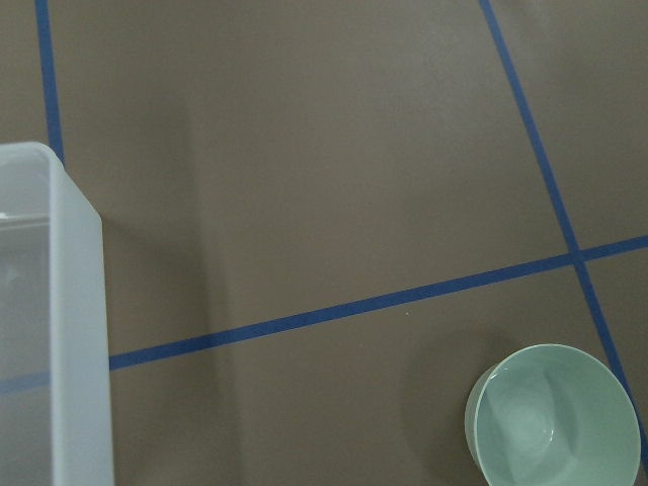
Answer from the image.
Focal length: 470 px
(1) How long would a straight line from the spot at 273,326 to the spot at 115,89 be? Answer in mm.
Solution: ~234 mm
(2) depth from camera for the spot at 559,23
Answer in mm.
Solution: ~453 mm
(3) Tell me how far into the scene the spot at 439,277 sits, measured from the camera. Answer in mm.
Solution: ~379 mm
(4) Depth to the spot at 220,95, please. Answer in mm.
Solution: ~396 mm
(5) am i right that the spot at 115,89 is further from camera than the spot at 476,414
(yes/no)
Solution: yes
